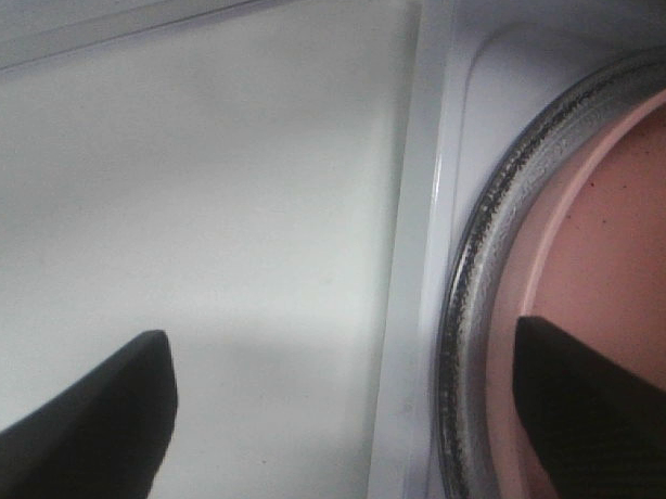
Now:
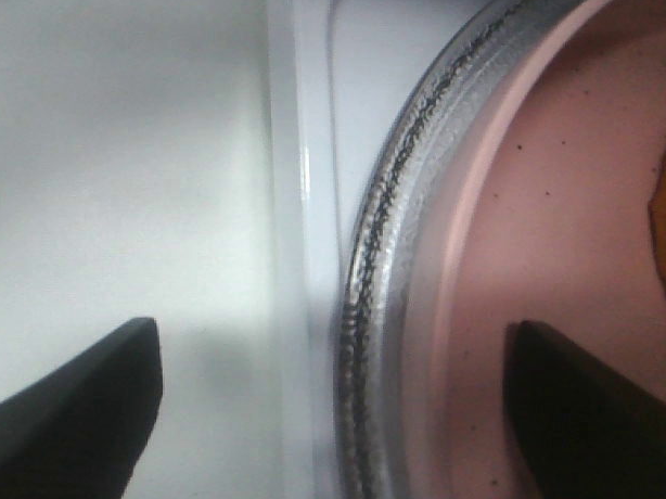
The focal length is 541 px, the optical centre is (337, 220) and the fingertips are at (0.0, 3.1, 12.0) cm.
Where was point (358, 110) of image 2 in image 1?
[479, 136]
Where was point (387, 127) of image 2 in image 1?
[496, 154]
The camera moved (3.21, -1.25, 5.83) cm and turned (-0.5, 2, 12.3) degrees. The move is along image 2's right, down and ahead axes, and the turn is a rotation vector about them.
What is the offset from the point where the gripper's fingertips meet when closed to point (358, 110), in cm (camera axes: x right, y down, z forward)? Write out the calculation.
Match in image 1: (479, 136)
Lens distortion: small
With the camera's turn undone = (479, 136) rotated by (0.5, -2, -12.3) degrees = (438, 106)
Shift in x = 438 − 358 = 80 px
Pixels from centre = 438 − 337 = 101 px
Depth = (focal length × move right − pixels from centre × move ahead) / shift = (541 × 3.21 − 101 × 5.83) / 80 = (1736.61 − 588.83) / 80 = 1147.78 / 80 = 14.3 cm
Right of the camera = (x − centre x) × depth / focal length = (358 − 337) × 14.3 / 541 = 0.6 cm
Down from the camera = (y − centre y) × depth / focal length = (110 − 220) × 14.3 / 541 = -2.9 cm
From the fingertips = (right, down, depth) − fingertips = (0.6, -2.9, 14.3) − (0.0, 3.1, 12.0) = (0.6, -6.0, 2.3) cm
If I closed now, would that point be between the fingertips? no
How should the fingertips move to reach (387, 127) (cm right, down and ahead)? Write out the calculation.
Match in image 1: (496, 154)
Lens distortion: small
With the camera's turn undone = (496, 154) rotated by (0.5, -2, -12.3) degrees = (458, 120)
Shift in x = 458 − 387 = 71 px
Pixels from centre = 458 − 337 = 121 px
Depth = (focal length × move right − pixels from centre × move ahead) / shift = (541 × 3.21 − 121 × 5.83) / 71 = (1736.61 − 705.43) / 71 = 1031.18 / 71 = 14.5 cm
Right of the camera = (x − centre x) × depth / focal length = (387 − 337) × 14.5 / 541 = 1.3 cm
Down from the camera = (y − centre y) × depth / focal length = (127 − 220) × 14.5 / 541 = -2.5 cm
From the fingertips = (right, down, depth) − fingertips = (1.3, -2.5, 14.5) − (0.0, 3.1, 12.0) = (1.3, -5.6, 2.5) cm
If I closed now, would that point be between the fingertips? no
